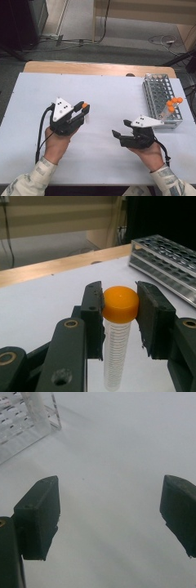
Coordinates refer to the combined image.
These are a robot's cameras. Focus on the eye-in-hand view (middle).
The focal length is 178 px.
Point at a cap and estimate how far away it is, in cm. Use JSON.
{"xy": [120, 304], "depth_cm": 9.1}
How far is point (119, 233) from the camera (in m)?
1.803
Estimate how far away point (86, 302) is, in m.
0.084
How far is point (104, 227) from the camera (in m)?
1.704
